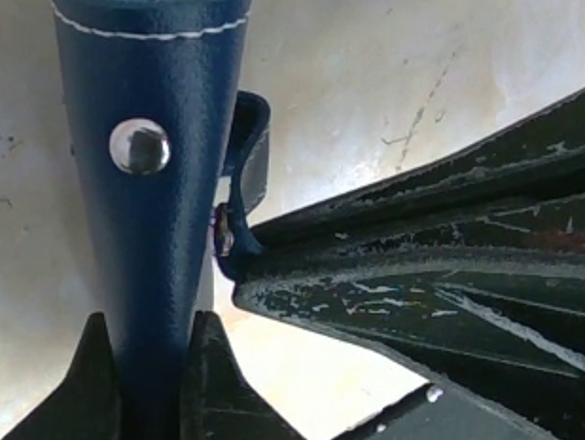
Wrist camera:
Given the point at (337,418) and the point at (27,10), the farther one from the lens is the point at (337,418).
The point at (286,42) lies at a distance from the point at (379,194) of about 51 mm.
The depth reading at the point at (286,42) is 176 mm.
